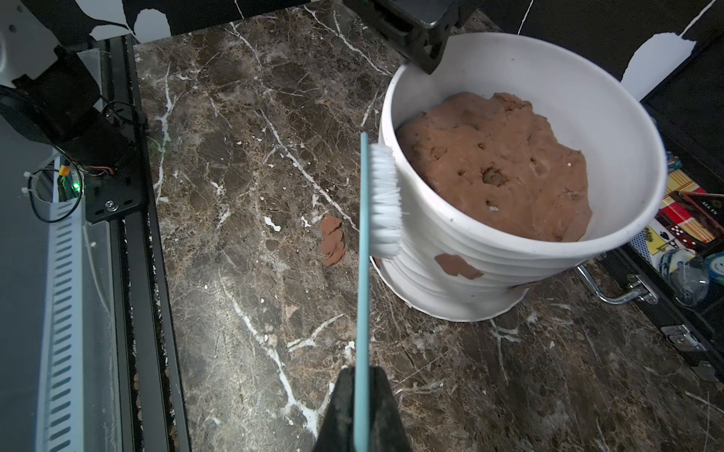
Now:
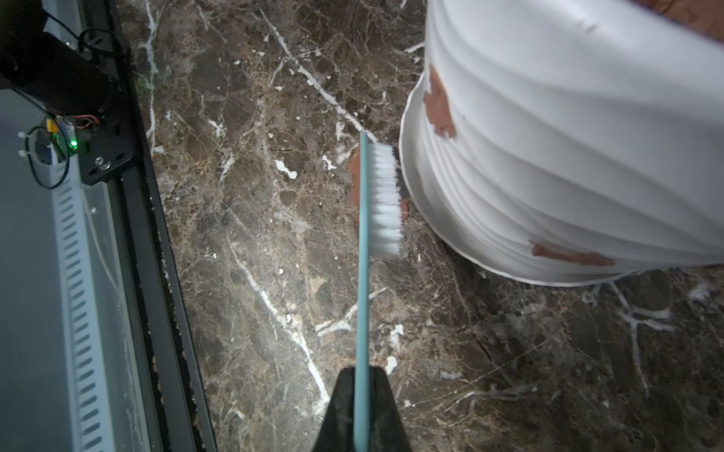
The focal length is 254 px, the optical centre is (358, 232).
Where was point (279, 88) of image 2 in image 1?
[271, 166]
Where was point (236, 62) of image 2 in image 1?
[239, 143]
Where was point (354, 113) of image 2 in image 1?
[326, 189]
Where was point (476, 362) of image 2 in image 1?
[403, 367]
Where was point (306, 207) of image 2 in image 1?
[286, 253]
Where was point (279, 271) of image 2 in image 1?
[261, 301]
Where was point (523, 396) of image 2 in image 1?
[434, 390]
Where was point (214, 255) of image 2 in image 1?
[205, 287]
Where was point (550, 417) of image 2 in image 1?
[451, 404]
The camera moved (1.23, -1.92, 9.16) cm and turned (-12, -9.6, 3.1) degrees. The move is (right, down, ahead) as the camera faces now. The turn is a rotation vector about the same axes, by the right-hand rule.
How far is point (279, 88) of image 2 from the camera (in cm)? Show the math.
Match in image 1: (271, 166)
Lens distortion: small, but non-square pixels can throw off triangulation
Depth by eye ≈ 27.9 cm
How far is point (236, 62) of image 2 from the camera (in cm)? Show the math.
Match in image 1: (239, 143)
Lens distortion: small, but non-square pixels can throw off triangulation
Depth by eye ≈ 29.7 cm
